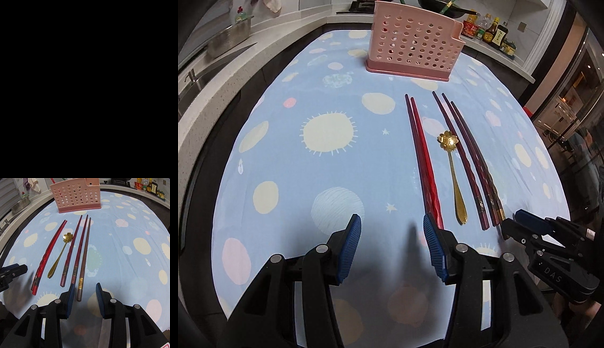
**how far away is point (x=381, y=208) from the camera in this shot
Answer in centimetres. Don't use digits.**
Fifteen centimetres

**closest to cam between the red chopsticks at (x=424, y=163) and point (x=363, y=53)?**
The red chopsticks at (x=424, y=163)

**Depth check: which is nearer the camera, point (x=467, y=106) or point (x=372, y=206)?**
Point (x=372, y=206)

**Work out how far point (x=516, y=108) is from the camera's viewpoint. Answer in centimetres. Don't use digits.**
Thirty-six centimetres

